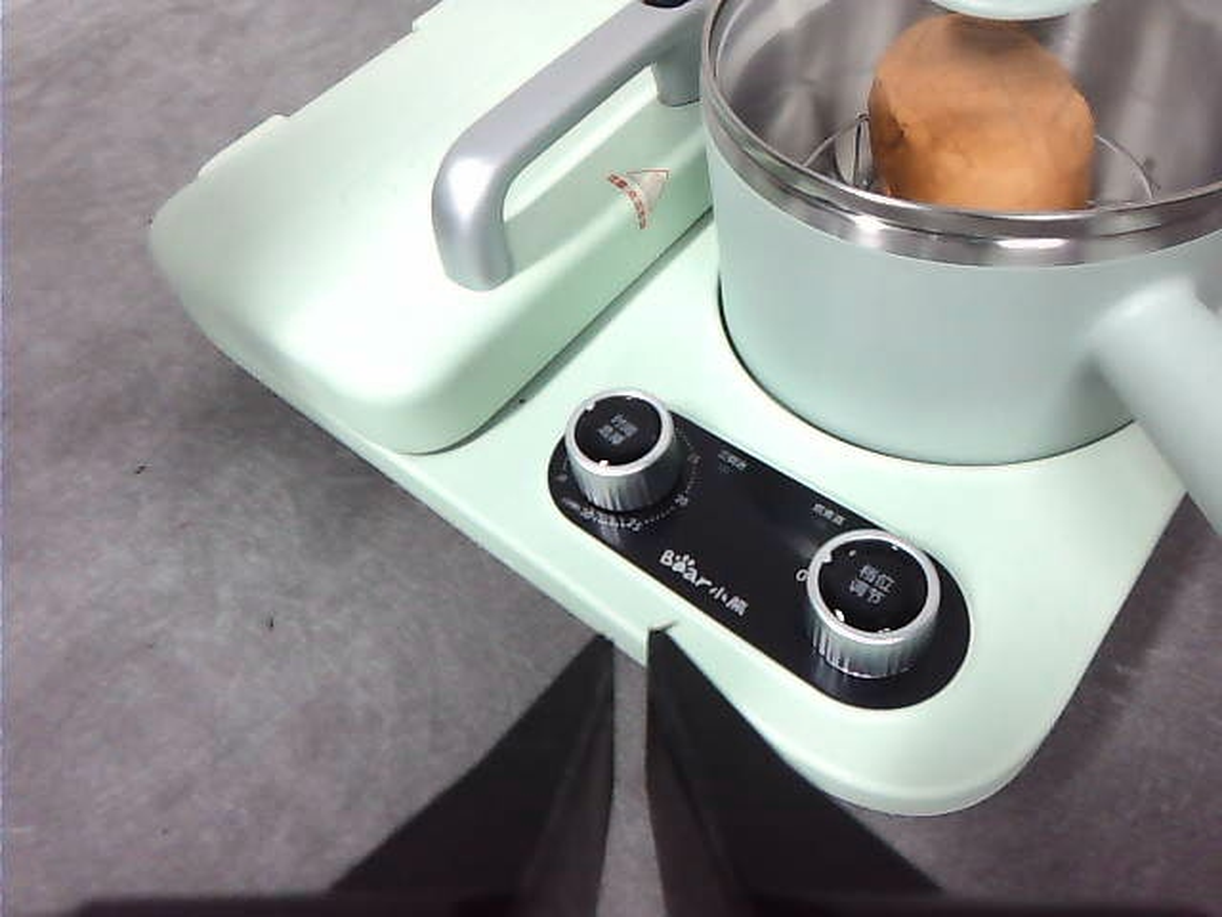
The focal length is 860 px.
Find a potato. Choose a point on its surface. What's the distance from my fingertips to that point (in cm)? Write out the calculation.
Where the fingertips would meet: pixel (633, 662), depth ≈ 12.3 cm
Potato: pixel (982, 113), depth ≈ 21.9 cm
Ahead = object depth - fingertip depth = 21.9 - 12.3 = 9.6 cm
Right of the fingertips ≈ 8.9 cm
Down from the fingertips ≈ -11.6 cm
Total distance = √(ahead² + right² + down²) = √(9.6² + 8.9² + (-11.6)²) = 17.5 cm
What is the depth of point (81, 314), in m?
0.45
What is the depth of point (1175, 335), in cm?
19.7
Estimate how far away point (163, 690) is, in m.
0.32
